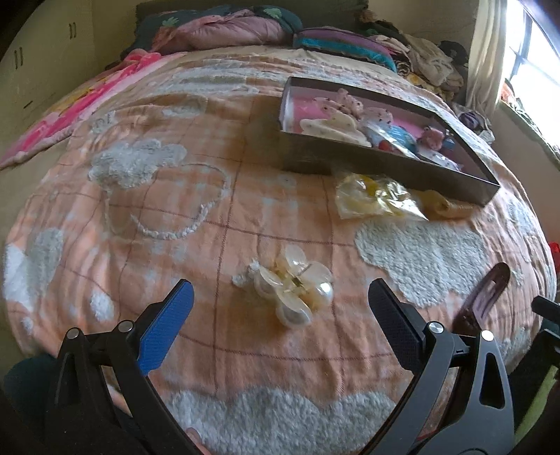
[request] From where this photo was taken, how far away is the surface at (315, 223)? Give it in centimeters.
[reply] The surface at (315, 223) sits about 16.1 centimeters away.
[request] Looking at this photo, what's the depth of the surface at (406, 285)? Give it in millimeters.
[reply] About 137 millimeters.
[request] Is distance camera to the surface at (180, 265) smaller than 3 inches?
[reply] No
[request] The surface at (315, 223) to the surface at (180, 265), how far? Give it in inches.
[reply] It's about 4.0 inches.
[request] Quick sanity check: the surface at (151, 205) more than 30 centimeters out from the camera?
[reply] No
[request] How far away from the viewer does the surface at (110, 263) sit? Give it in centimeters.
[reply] 12.7 centimeters or so.
